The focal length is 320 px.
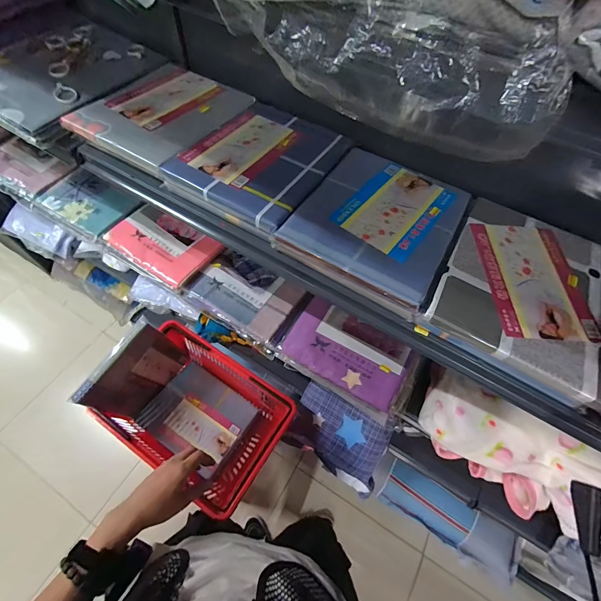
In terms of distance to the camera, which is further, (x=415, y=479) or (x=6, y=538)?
(x=6, y=538)

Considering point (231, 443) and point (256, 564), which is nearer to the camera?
point (256, 564)

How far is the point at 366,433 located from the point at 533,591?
0.687 metres

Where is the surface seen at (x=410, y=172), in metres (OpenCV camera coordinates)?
(0.203, -0.237, 0.592)

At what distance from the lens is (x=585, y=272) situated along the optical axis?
19.34 inches

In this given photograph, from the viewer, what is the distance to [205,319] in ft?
3.633

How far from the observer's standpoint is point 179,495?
20.16 inches

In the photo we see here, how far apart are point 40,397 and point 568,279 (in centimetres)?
197.3

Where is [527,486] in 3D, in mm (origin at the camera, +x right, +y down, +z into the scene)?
(466, 382, 656)

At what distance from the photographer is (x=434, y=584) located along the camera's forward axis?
44.70 inches

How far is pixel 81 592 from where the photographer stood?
402mm

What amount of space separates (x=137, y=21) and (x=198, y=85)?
215 millimetres

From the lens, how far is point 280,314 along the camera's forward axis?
0.783 m

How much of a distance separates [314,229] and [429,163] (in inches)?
10.68

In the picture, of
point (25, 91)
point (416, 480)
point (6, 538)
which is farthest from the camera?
point (6, 538)

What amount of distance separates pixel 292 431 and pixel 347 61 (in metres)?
0.973

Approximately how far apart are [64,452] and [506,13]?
2200 millimetres

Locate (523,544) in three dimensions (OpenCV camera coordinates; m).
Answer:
(0.718, 0.787, 1.033)

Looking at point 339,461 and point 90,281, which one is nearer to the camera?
point 339,461

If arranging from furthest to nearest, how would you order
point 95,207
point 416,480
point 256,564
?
point 416,480 → point 95,207 → point 256,564

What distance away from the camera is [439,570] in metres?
1.146

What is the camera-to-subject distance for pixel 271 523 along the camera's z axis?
4.324 ft

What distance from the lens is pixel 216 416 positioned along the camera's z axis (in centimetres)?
98.0
